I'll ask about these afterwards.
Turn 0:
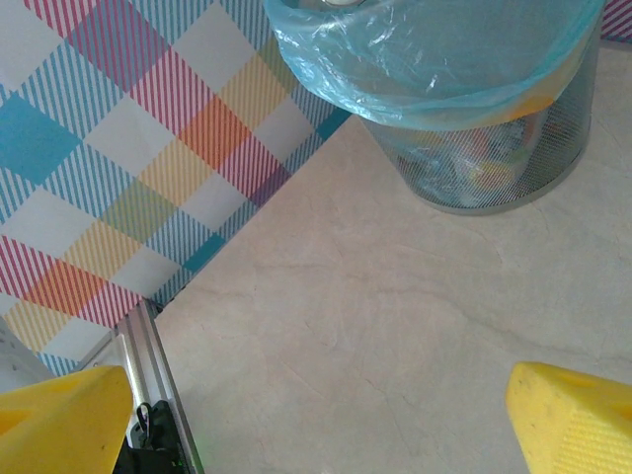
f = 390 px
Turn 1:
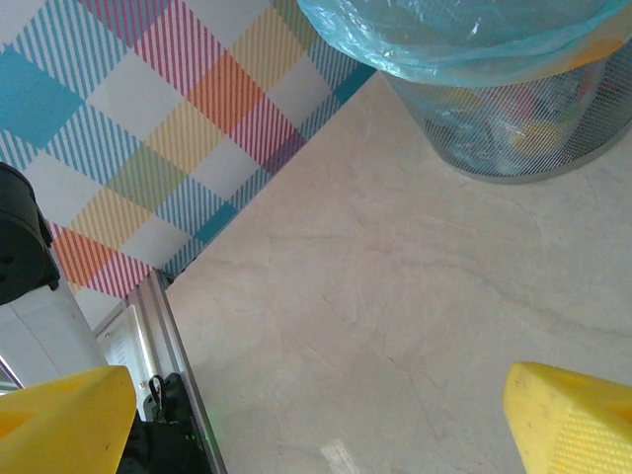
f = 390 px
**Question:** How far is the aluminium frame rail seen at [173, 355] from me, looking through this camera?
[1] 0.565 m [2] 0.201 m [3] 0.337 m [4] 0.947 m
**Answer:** 1

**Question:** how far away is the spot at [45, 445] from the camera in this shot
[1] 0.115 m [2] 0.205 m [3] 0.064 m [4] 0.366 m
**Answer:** 3

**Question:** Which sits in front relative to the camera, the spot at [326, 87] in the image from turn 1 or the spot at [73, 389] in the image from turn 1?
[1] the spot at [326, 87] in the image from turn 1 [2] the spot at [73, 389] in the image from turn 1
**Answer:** 2

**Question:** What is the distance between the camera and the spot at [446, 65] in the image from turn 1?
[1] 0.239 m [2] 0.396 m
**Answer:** 1

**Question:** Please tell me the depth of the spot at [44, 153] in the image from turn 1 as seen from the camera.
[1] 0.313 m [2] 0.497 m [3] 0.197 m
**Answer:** 2

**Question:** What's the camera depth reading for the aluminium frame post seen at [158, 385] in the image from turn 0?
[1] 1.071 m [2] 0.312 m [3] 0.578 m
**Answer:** 3

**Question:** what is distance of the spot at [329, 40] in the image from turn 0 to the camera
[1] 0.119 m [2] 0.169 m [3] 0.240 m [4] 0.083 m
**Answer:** 3

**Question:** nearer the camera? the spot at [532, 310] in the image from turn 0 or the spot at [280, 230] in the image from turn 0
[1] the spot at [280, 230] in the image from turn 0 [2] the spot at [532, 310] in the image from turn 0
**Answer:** 2

